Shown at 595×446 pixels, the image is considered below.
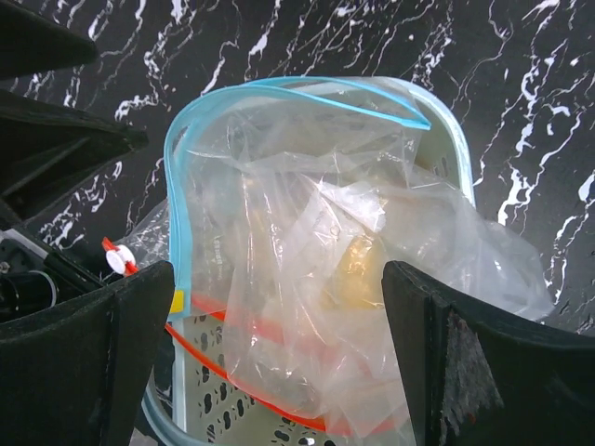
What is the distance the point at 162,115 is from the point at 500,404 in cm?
46.5

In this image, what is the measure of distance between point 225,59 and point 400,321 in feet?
1.318

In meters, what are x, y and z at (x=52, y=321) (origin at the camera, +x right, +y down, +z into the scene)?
(-0.055, 0.021, 0.081)

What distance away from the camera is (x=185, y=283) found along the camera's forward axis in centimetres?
22.9

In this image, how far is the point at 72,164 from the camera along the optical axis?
193 millimetres

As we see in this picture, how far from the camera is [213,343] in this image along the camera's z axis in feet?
0.852

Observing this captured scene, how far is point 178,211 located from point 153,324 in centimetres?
10.6

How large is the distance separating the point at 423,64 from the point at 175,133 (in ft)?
0.950

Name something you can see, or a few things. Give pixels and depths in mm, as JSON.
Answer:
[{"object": "bag", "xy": [307, 233], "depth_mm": 243}]

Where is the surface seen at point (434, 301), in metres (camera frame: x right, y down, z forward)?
(0.037, 0.020, 0.100)

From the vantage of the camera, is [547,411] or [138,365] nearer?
[547,411]

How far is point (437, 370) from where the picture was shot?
98 mm

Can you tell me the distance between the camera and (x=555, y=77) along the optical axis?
1.142 ft

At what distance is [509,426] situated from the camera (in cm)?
7.0

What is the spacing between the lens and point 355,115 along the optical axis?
227 mm

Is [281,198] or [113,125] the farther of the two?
[281,198]

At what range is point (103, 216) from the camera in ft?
1.520

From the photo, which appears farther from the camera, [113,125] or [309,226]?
[309,226]
